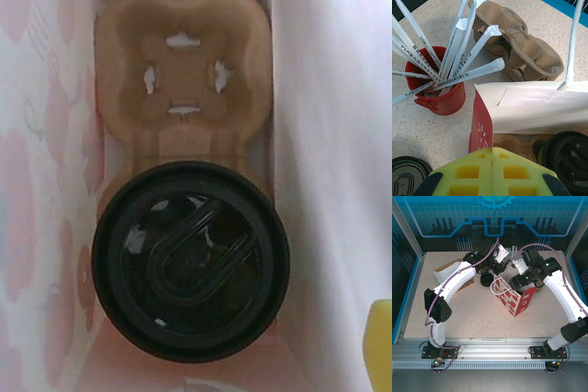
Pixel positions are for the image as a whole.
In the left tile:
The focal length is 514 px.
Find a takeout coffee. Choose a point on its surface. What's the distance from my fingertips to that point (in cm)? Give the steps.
Where the fingertips would meet: pixel (162, 326), depth ≈ 9.3 cm
Takeout coffee: pixel (190, 261), depth ≈ 22.4 cm
Ahead = object depth − fingertip depth = 22.4 − 9.3 = 13.1 cm
Right of the fingertips ≈ 1.4 cm
Down from the fingertips ≈ 2.1 cm
Total distance = √(ahead² + right² + down²) = √(13.1² + 1.4² + 2.1²) = 13.3 cm
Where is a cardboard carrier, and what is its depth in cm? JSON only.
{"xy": [183, 65], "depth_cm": 34.8}
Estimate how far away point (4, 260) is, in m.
0.150
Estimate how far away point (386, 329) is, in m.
0.086
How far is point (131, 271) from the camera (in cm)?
22.5
